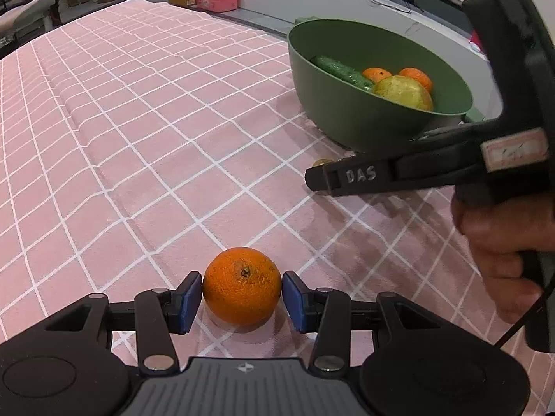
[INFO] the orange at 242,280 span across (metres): 0.040
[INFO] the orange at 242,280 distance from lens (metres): 0.139
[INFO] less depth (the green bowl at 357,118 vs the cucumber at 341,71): green bowl
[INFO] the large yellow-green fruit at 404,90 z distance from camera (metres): 0.200
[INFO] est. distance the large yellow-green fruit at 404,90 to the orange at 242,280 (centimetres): 19.7
